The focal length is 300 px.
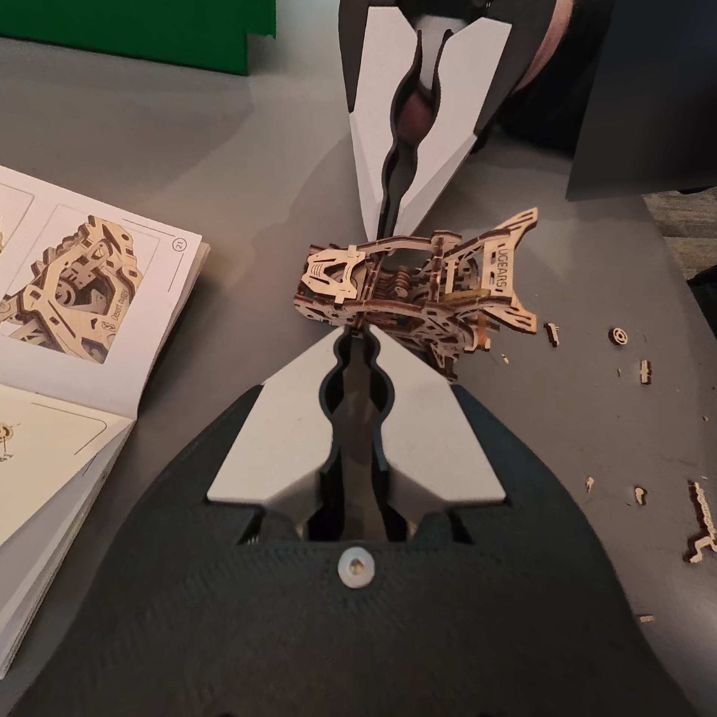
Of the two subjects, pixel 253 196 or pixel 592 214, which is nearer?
pixel 253 196

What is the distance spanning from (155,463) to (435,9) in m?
0.240

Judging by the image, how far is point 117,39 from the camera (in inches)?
7.12

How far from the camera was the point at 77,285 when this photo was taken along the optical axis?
12.8 cm

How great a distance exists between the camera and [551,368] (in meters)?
0.201

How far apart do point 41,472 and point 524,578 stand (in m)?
0.142

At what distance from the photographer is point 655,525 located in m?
0.183

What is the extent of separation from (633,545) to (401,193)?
0.861 ft

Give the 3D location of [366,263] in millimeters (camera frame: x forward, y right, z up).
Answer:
(153, 4, 48)

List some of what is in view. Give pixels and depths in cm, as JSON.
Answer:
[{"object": "open instruction booklet", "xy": [97, 291], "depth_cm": 12.9}, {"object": "small wheel", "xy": [619, 336], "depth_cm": 22.3}, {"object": "green box", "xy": [136, 31], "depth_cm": 17.8}, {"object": "grey table", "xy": [194, 155], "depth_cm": 18.2}]

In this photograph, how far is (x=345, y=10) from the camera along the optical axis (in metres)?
0.137

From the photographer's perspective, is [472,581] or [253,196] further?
[253,196]

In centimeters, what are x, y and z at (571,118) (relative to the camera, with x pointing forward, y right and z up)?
(26.0, 18.4, 20.7)

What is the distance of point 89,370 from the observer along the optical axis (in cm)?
12.6

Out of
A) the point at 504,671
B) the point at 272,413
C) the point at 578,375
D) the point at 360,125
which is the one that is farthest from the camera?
the point at 578,375

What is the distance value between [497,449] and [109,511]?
14.7 cm

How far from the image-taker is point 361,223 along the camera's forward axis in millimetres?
198

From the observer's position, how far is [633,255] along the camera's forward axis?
0.857 ft
